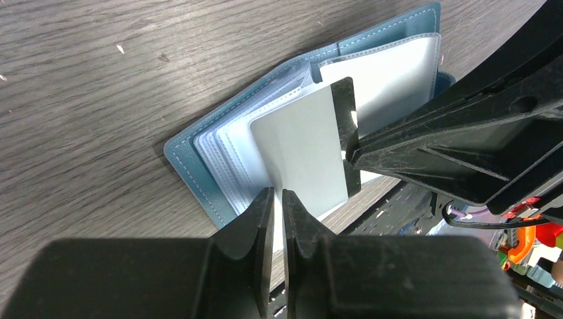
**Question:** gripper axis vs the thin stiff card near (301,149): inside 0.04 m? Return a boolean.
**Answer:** True

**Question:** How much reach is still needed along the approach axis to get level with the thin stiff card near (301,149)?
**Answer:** 0.018 m.

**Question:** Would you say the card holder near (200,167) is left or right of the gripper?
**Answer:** Left.

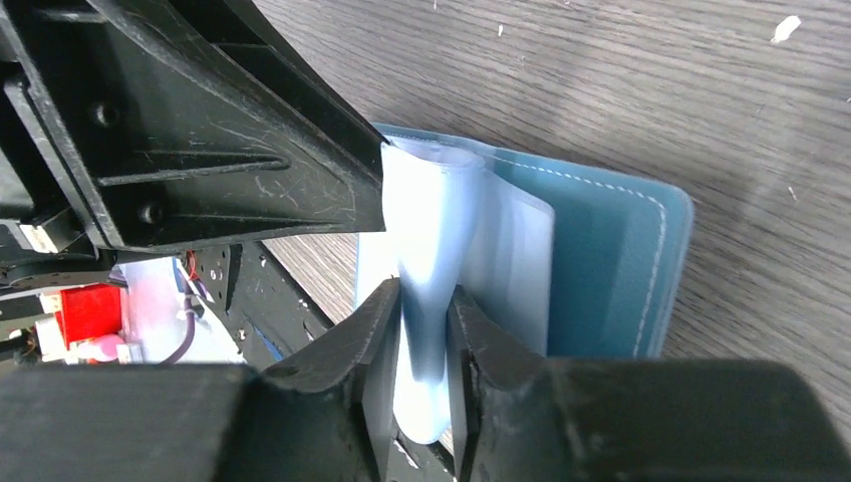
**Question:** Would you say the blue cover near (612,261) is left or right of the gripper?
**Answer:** Right.

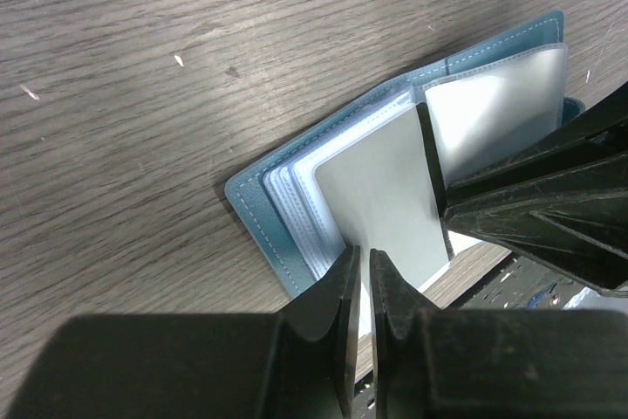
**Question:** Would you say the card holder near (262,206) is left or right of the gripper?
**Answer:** Left.

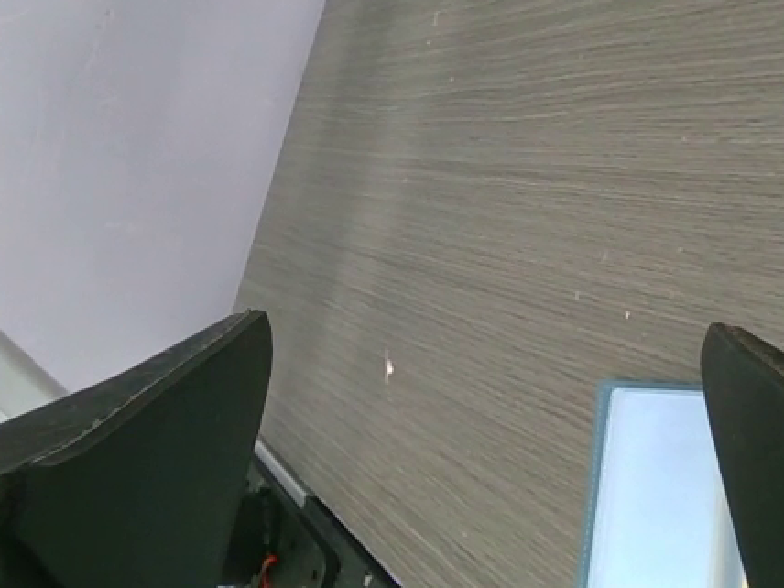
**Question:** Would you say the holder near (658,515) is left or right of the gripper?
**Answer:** Right.

